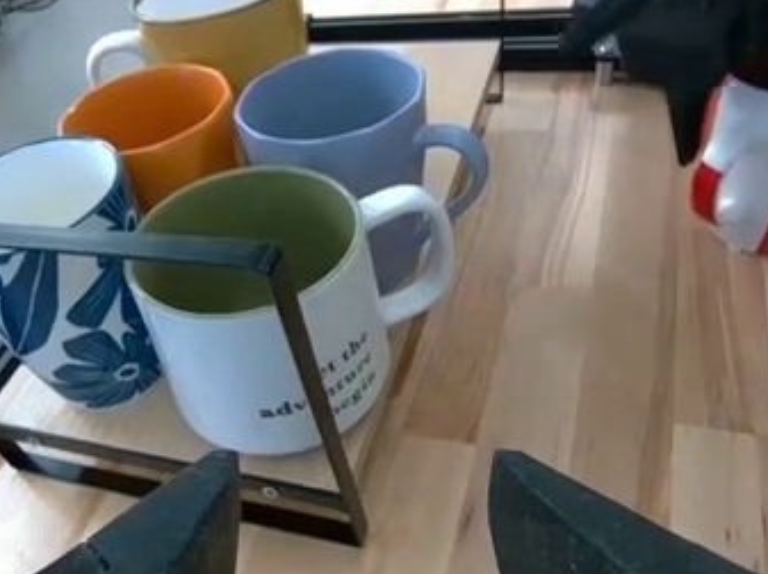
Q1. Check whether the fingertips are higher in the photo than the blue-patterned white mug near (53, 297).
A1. no

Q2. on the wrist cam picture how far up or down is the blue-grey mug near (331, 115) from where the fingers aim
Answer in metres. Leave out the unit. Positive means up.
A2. 0.044

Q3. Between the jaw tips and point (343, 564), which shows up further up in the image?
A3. the jaw tips

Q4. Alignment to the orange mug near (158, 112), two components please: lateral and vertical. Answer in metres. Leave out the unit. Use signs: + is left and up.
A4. 0.090, 0.045

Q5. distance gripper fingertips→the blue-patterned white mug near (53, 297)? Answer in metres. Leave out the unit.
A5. 0.215

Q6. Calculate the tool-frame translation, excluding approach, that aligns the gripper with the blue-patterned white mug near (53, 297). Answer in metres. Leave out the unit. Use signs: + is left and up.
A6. 0.111, -0.021

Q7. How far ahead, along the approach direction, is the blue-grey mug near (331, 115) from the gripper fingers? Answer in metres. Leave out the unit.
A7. 0.296

